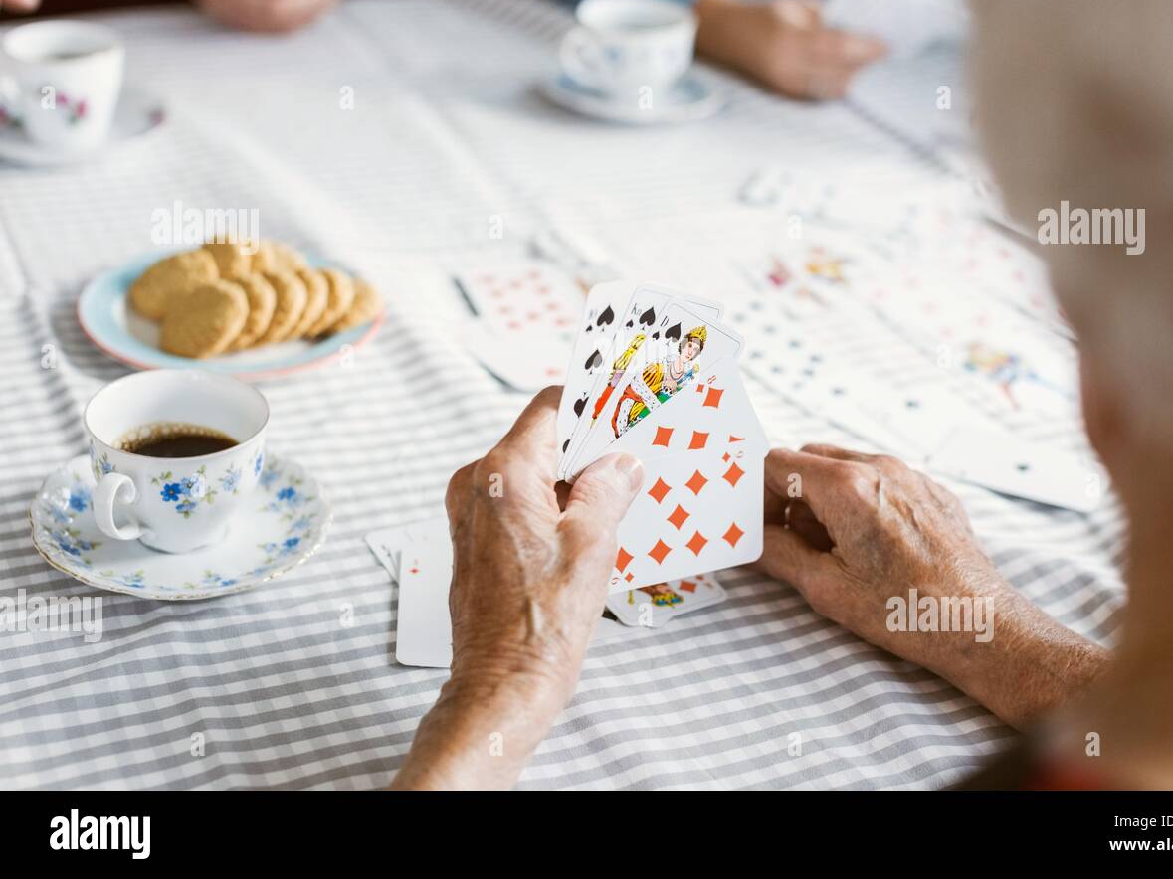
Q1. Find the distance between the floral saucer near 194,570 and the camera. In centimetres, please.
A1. 93.0 cm

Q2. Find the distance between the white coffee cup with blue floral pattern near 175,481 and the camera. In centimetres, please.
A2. 91.8 cm

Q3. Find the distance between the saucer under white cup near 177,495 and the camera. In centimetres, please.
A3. 92.0 cm

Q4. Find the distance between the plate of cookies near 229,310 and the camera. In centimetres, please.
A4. 107.2 cm

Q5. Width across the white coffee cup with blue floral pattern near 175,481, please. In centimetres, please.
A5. 9.0 cm

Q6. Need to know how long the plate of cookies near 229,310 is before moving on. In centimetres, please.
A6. 16.9 cm

